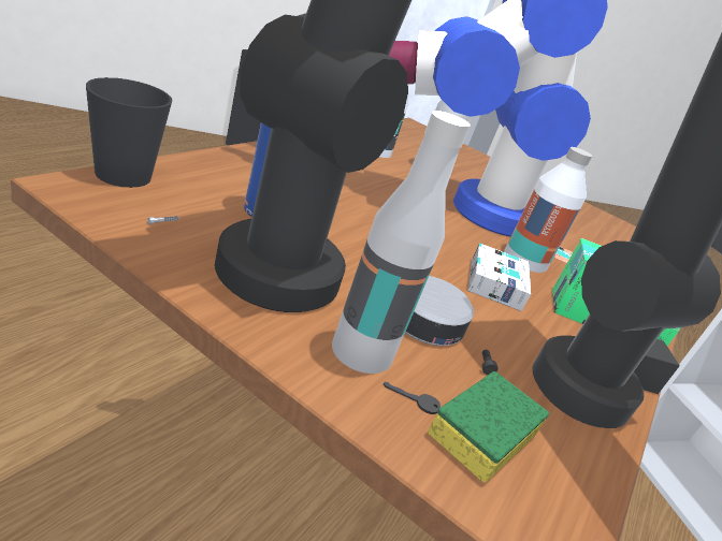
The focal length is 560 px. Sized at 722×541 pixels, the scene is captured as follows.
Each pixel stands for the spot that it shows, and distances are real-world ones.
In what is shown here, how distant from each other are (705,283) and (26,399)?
137.6 cm

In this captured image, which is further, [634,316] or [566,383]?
[566,383]

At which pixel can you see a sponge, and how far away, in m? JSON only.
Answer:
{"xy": [487, 424], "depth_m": 0.453}

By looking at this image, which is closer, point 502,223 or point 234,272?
point 234,272

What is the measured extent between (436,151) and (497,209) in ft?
1.543

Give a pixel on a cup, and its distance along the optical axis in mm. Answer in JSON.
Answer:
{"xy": [126, 129], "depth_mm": 617}

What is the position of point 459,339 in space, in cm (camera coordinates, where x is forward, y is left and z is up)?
(58.5, -10.2, -7.2)

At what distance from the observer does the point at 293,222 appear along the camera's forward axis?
1.724ft

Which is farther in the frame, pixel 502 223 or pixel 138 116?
pixel 502 223

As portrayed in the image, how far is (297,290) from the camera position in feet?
1.754

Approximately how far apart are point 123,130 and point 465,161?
0.717 metres

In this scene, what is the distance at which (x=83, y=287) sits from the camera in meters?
1.684

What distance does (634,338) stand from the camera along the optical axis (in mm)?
509

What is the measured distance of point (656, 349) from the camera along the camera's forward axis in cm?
61.5

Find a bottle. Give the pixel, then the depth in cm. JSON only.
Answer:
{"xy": [550, 211], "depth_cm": 75.2}

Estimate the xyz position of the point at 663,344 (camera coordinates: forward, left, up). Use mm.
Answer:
(630, -337, -82)

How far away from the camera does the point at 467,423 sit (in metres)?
0.448

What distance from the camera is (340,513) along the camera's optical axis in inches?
50.85

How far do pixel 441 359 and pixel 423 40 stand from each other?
16.71 inches

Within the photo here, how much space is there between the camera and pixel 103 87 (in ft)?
2.138
